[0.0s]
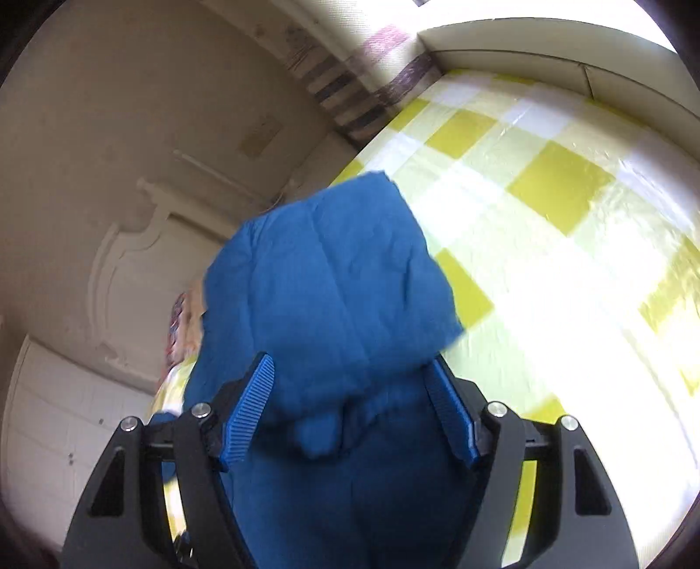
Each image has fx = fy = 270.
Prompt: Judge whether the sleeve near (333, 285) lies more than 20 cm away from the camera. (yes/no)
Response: no

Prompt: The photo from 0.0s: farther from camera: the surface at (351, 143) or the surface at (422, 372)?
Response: the surface at (351, 143)

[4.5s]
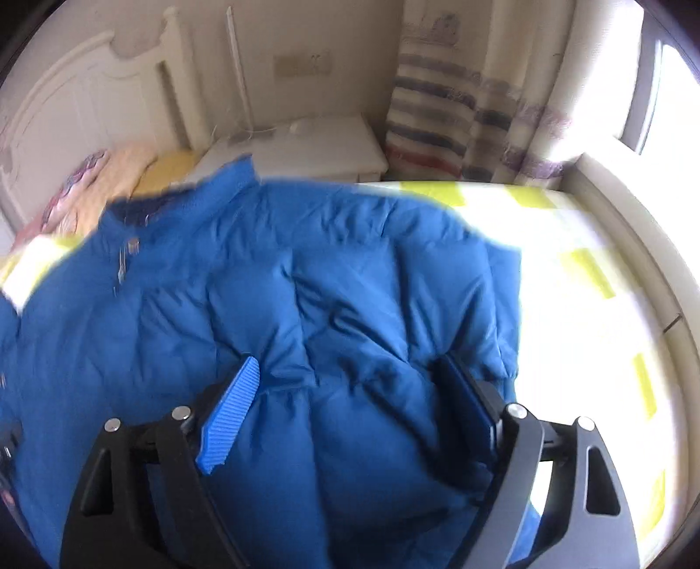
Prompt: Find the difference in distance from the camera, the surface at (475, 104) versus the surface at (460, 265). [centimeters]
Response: approximately 24.8 cm

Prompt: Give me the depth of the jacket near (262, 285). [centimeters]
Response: approximately 13.0 cm

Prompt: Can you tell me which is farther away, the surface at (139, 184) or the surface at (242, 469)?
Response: the surface at (139, 184)

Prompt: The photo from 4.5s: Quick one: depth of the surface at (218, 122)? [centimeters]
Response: approximately 72.3 cm

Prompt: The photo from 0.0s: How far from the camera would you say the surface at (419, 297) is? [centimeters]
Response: approximately 12.2 cm

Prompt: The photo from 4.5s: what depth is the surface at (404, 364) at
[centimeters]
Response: approximately 10.8 cm

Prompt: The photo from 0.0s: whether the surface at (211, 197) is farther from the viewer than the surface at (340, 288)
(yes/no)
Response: yes

